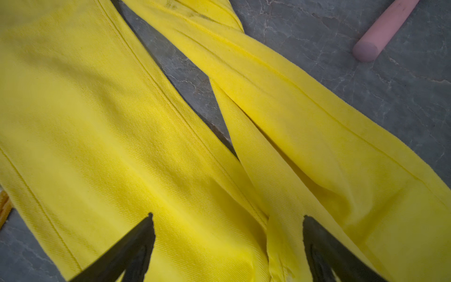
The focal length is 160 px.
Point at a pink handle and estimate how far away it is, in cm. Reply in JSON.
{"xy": [375, 39], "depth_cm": 17.3}
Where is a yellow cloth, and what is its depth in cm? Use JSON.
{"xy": [110, 153], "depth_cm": 16.8}
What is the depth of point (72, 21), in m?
0.182
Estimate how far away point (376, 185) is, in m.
0.177
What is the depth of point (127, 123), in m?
0.171
